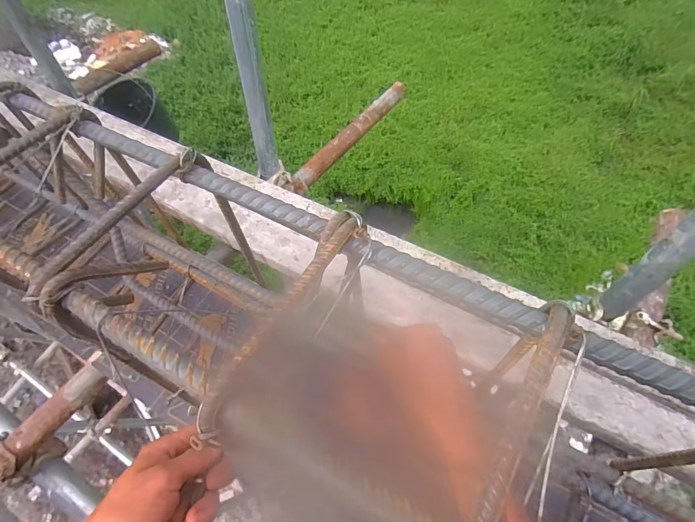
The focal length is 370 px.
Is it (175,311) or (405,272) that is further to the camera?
(175,311)

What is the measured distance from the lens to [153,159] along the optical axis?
12.56 inches

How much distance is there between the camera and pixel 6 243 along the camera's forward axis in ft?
0.918

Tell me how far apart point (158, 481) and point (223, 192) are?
22.7 cm

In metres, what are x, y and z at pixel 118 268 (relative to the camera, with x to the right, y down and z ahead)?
(-0.170, 0.006, 0.277)

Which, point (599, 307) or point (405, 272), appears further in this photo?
point (599, 307)

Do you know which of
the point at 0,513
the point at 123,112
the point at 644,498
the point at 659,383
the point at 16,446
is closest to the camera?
the point at 659,383

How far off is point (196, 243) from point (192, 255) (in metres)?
0.294

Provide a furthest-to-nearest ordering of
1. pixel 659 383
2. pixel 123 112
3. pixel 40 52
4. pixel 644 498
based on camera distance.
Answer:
1. pixel 123 112
2. pixel 40 52
3. pixel 644 498
4. pixel 659 383

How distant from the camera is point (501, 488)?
0.162m

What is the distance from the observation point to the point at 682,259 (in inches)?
20.57

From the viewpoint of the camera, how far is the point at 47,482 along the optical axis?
2.091ft

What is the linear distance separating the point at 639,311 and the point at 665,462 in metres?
0.460

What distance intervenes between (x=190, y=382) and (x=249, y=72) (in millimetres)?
645

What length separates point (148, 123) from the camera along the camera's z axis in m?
1.216

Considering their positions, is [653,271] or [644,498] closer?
[644,498]

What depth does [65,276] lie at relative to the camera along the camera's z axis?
9.68 inches

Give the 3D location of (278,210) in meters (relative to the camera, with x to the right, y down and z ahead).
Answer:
(-0.051, -0.038, 0.276)

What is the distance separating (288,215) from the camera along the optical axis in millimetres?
273

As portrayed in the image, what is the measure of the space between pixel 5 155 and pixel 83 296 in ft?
0.570

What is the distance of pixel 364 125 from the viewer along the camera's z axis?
3.287ft

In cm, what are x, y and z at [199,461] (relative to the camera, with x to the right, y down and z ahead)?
(-12.6, 16.9, 31.6)

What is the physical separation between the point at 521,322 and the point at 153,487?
28.7 cm
